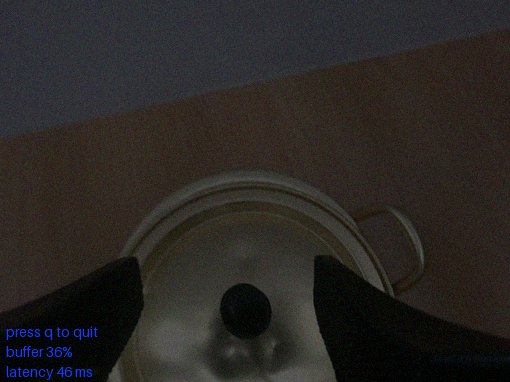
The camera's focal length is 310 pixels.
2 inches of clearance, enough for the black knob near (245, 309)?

yes

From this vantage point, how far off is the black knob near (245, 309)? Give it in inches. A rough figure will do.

6 inches

